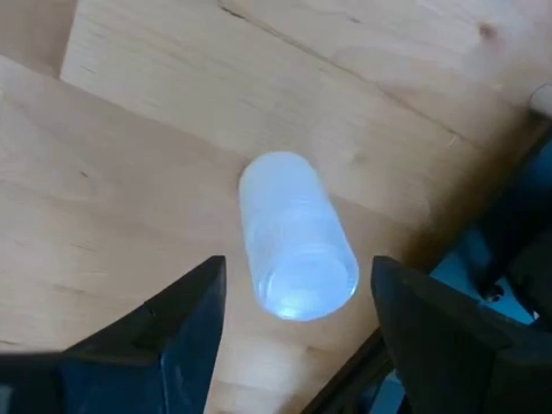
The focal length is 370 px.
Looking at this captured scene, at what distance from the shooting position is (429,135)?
0.505 feet

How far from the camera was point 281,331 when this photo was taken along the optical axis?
0.684 ft

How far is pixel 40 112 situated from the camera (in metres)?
0.133

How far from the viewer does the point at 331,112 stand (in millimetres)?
145

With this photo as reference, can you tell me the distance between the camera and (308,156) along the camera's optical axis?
0.504ft

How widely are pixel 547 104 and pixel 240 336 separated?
0.593ft

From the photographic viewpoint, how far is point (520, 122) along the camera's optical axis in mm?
155

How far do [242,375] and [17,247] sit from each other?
5.58 inches

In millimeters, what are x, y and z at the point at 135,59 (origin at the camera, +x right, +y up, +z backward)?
(-49, 52, -127)

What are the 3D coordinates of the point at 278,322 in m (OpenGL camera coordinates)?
(0.001, -0.064, -0.205)

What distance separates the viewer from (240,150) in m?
0.149

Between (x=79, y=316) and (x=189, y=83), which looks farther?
(x=79, y=316)

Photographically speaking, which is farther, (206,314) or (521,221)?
(521,221)

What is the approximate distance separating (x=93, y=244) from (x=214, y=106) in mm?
85

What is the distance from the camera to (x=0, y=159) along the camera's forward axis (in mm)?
141

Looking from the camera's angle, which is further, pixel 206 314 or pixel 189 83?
pixel 189 83

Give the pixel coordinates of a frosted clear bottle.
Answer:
[293, 235]
